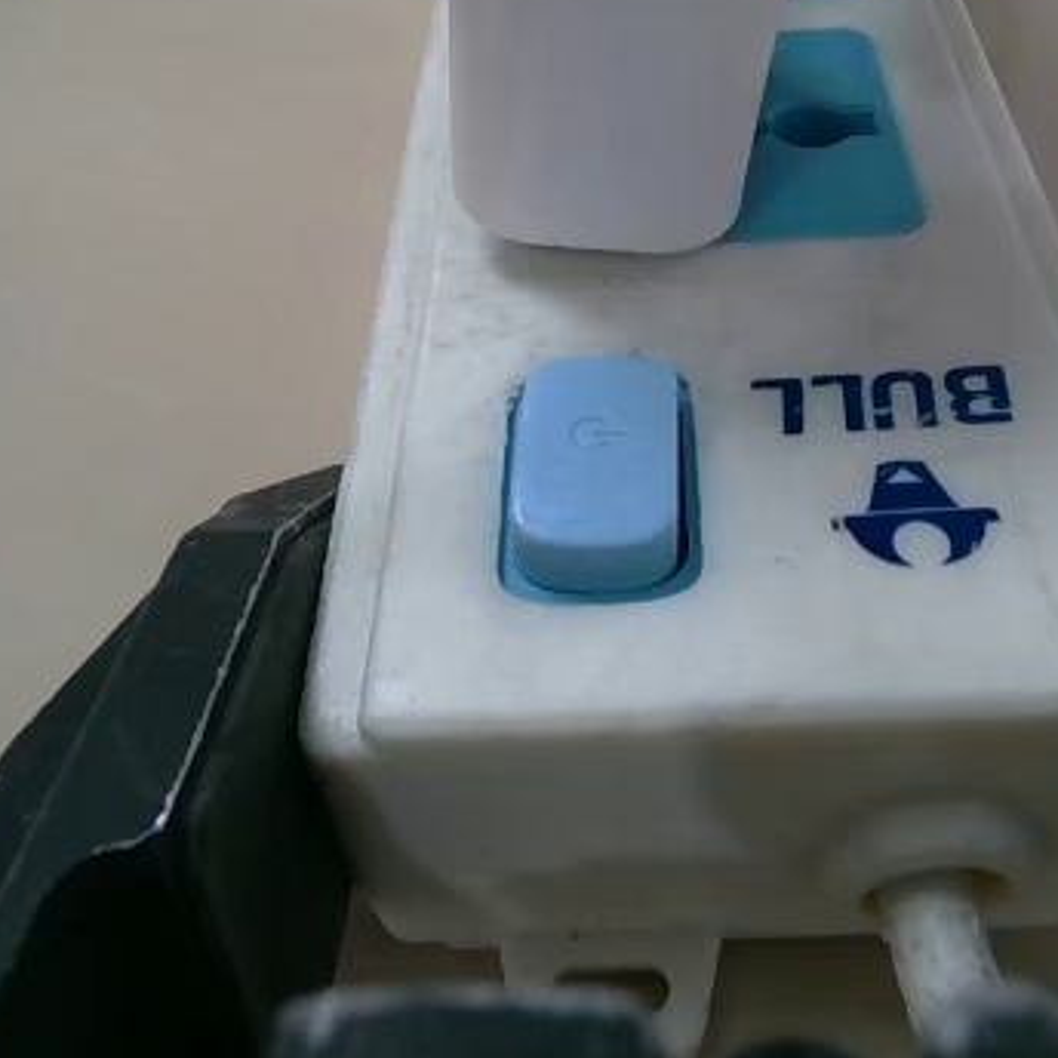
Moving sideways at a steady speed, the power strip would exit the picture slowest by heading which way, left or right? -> left
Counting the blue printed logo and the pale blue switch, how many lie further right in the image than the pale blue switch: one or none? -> one
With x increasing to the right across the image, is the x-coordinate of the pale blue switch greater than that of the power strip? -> no
